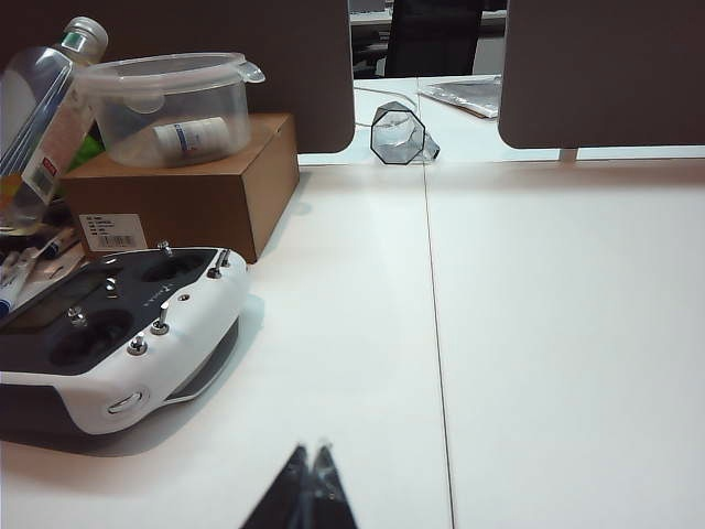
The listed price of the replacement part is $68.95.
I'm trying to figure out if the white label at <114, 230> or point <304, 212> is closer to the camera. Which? The white label at <114, 230>
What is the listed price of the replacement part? The listed price of the replacement part is $68.95.
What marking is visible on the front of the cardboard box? The front of the cardboard box bears a white label printed with dark text and a barcode.
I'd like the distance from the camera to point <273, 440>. 304mm
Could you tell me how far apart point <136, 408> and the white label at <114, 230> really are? 260mm
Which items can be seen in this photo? The photo shows a white and black remote controller, a cardboard box, a clear plastic container, a bottle, a transparent faceted object, monitors and a white desk.
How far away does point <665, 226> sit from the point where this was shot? 527mm
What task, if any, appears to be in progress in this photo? No clear task; the gripper is holding nothing visible.
